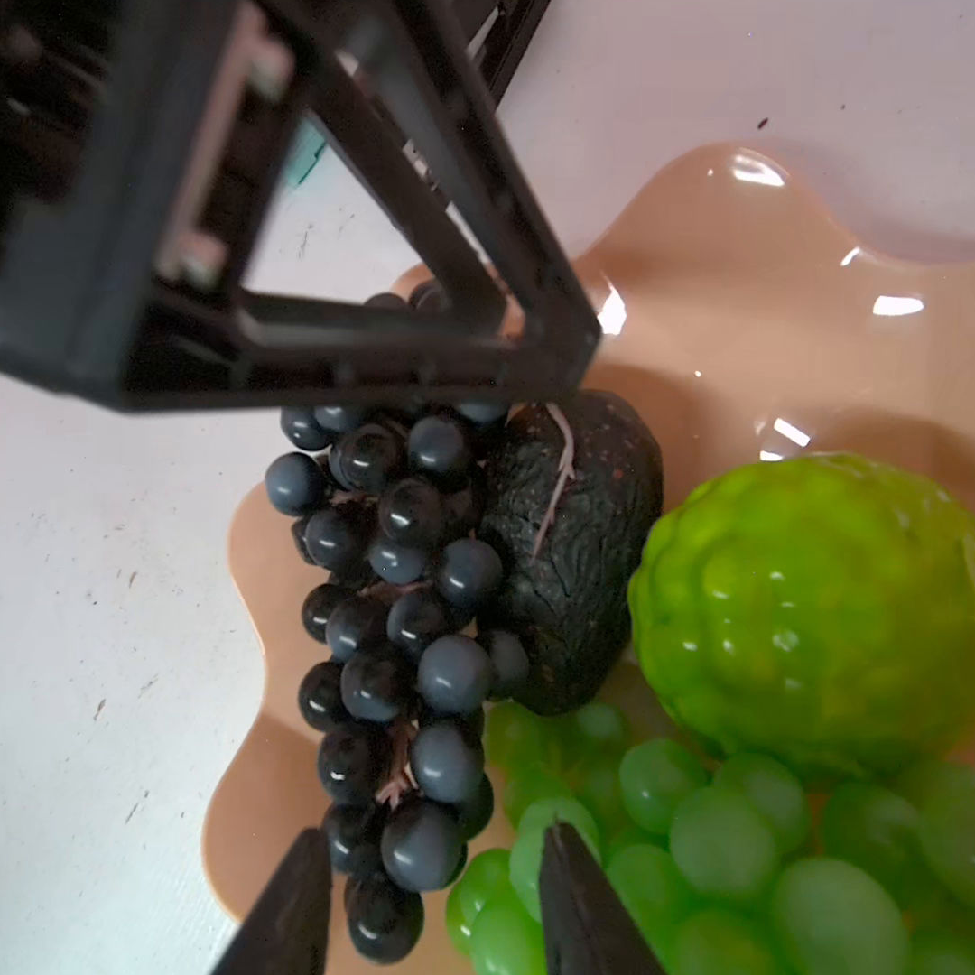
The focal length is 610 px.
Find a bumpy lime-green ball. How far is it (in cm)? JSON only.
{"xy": [812, 610], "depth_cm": 11.2}
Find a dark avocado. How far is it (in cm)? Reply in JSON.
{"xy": [578, 553], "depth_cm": 15.8}
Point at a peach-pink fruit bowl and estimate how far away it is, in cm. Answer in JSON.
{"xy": [916, 348], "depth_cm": 14.7}
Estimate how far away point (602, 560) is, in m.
0.158
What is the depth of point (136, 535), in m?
0.338
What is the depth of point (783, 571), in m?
0.116
